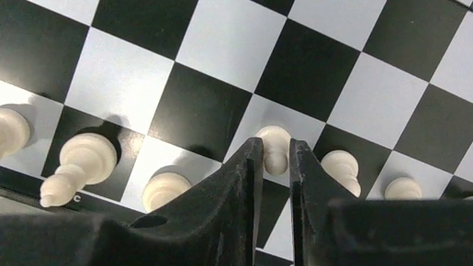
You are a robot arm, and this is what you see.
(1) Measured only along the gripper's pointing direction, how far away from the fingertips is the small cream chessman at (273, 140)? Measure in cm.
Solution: 0.7 cm
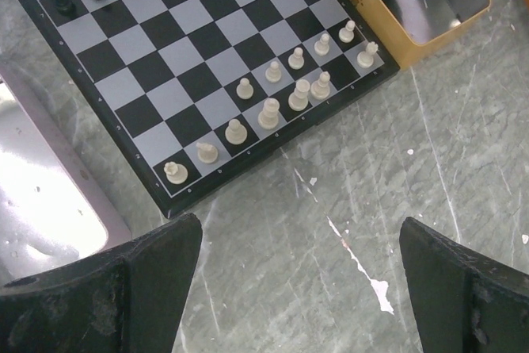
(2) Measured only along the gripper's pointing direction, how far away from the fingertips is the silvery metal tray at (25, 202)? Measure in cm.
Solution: 8.8 cm
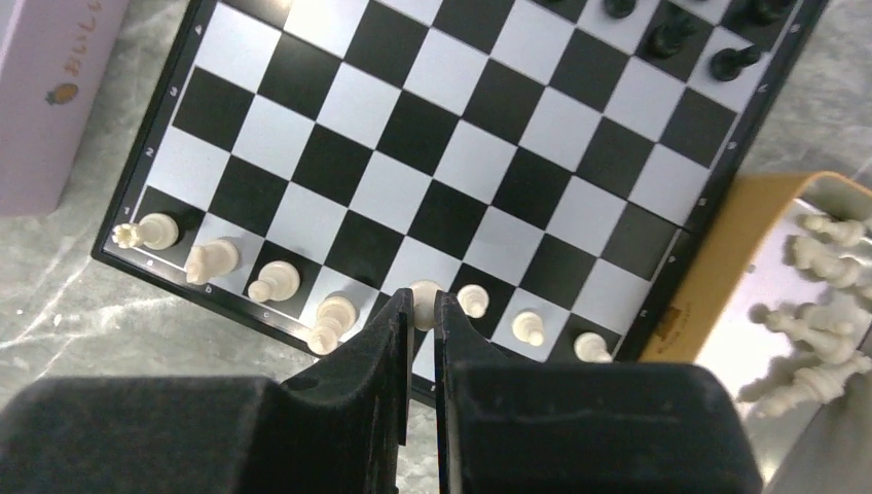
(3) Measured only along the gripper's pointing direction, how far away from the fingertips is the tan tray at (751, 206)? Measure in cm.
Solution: 7.2 cm
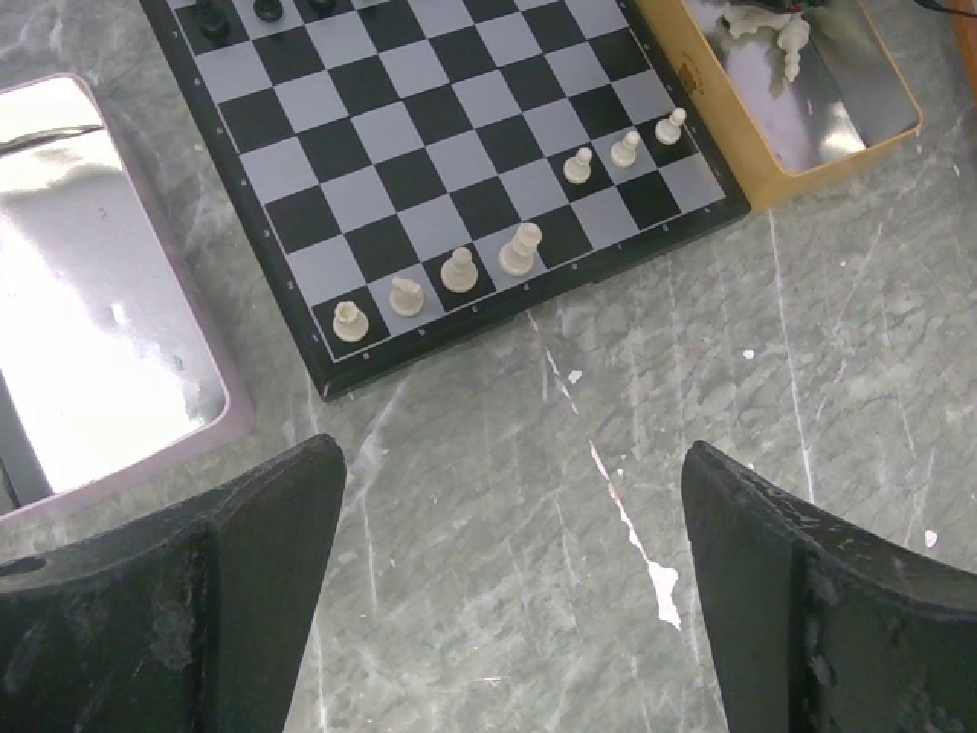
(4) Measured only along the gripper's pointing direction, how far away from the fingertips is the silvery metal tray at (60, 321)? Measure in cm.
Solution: 14.9 cm
